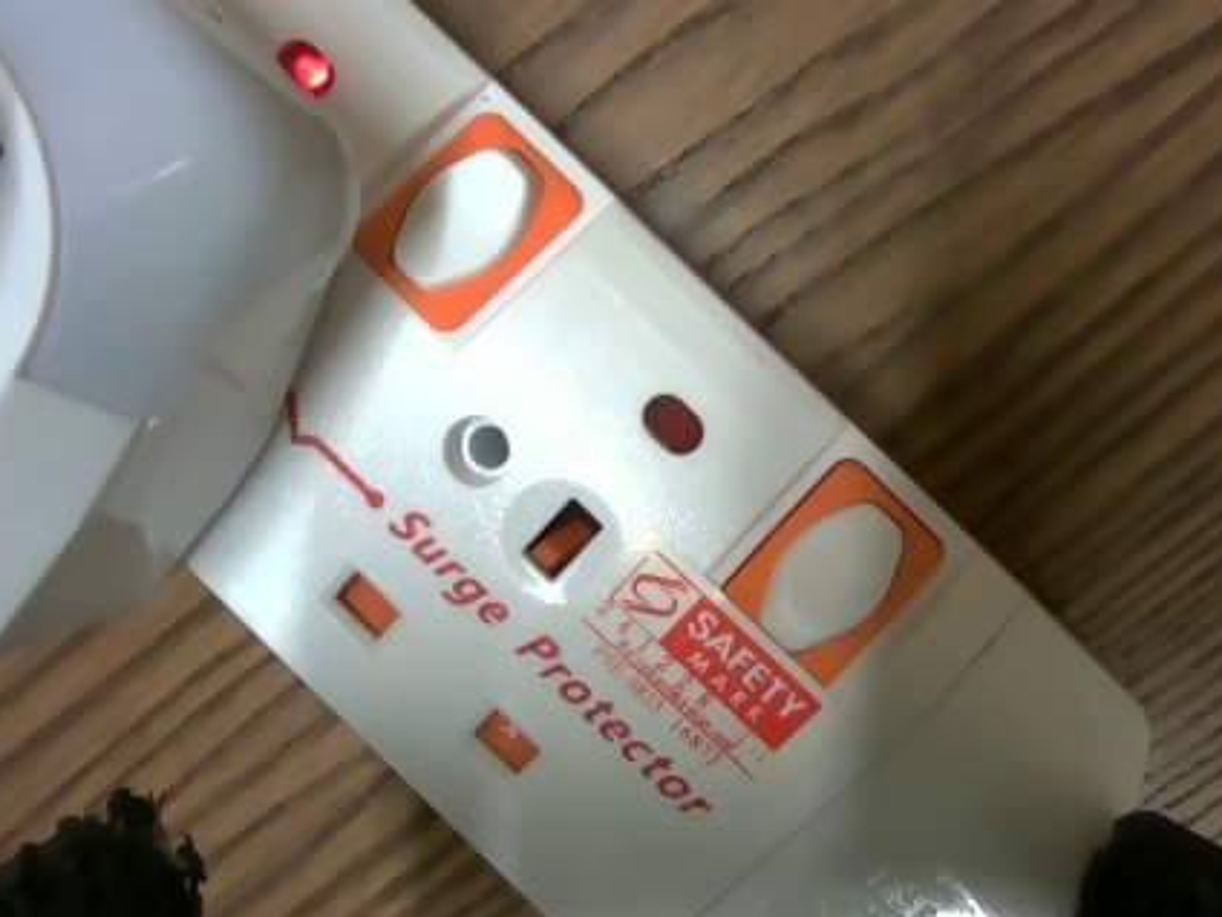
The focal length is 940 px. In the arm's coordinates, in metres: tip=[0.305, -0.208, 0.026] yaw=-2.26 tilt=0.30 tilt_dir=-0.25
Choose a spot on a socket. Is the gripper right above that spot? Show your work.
Socket: at (894, 780)
Going straight down, the gripper lands at: (660, 819)
Offset right in the picture ≈ 0.026 m
Offset up in the picture ≈ 0.007 m
Picture right, in the arm's axes = (cos(yaw), sin(yaw)) = (cos(-2.26), sin(-2.26)) = (-0.636, -0.772)
Picture up, in the arm's axes = (-sin(yaw), cos(yaw)) = (0.772, -0.636)
Move = offset right × picture right + offset up × picture up = 0.026 × (-0.636, -0.772) + 0.007 × (0.772, -0.636) = (-0.011, -0.025) m
Goal = tip + move = (0.305, -0.208) + (-0.011, -0.025) = (0.294, -0.233) m
Distance to move = √((-0.011)² + (-0.025)²) = 0.027 m
Lined up (within 0.02 m)? 0.027 ≥ 0.02, so no
